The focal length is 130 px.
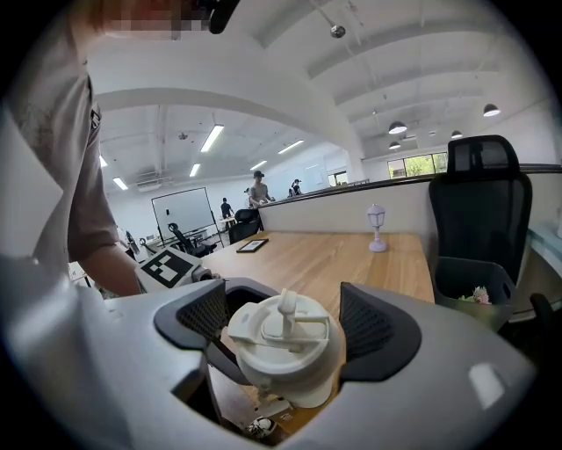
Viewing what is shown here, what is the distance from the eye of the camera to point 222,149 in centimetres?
493.7

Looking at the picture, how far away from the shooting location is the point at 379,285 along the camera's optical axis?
0.308 metres

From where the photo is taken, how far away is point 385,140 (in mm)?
4919

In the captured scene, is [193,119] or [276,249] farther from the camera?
[193,119]

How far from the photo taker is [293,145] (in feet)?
15.652

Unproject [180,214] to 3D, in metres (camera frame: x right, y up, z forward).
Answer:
(-2.188, 0.147, 2.511)

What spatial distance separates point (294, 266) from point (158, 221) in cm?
306.0

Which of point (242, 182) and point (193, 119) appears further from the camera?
point (242, 182)

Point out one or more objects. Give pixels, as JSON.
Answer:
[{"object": "lid", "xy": [284, 338]}]

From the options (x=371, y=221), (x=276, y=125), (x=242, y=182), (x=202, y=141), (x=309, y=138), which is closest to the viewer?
(x=371, y=221)

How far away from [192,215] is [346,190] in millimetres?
3082

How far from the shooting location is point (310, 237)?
33.49 inches

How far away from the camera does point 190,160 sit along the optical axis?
4.621 meters

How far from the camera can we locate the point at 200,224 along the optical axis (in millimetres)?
2806

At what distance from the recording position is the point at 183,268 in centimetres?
15.5

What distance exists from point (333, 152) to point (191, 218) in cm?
550.6

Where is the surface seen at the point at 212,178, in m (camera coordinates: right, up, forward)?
(-3.401, 2.088, 6.039)

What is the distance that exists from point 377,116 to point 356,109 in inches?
39.07
